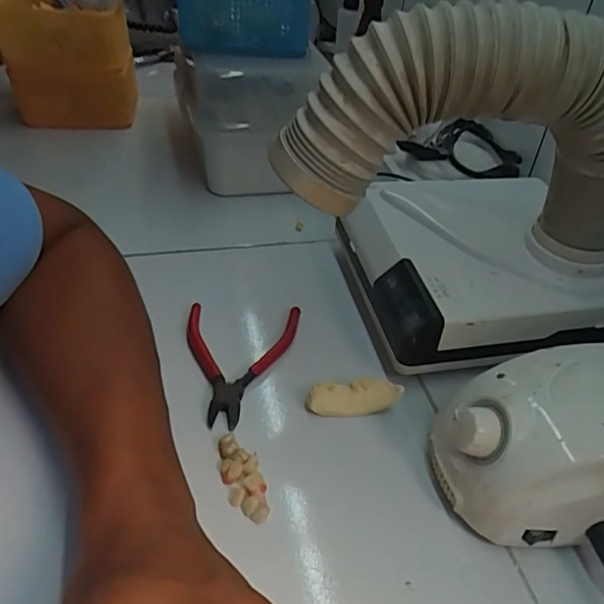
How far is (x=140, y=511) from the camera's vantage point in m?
0.254

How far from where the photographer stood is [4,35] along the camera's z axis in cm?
60.0

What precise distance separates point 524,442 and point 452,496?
0.059m

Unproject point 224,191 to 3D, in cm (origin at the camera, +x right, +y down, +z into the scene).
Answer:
(-7.9, -11.3, 57.8)

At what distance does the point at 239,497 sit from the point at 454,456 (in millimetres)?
133

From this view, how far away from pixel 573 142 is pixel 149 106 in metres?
0.561

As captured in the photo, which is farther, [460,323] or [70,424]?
[460,323]

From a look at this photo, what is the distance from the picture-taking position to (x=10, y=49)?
23.76 inches

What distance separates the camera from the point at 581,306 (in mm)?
377

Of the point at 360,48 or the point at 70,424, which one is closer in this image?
the point at 360,48

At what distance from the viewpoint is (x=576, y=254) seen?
380 mm

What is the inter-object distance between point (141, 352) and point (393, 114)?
210 mm

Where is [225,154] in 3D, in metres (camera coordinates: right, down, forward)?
(-0.073, -0.143, 0.545)

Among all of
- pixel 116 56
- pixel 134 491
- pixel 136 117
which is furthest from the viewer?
pixel 136 117

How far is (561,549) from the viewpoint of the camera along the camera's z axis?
0.980ft

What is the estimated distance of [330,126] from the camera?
0.959 feet

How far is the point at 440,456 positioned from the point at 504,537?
0.193 feet

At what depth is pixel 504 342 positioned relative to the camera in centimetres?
37.8

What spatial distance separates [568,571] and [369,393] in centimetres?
16.4

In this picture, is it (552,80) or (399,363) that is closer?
(552,80)

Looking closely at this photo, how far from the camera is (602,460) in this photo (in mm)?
268

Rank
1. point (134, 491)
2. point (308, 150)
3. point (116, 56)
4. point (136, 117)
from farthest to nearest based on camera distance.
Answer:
point (136, 117) → point (116, 56) → point (308, 150) → point (134, 491)

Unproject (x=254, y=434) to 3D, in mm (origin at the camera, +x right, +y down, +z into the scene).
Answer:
(-33, 95, 375)
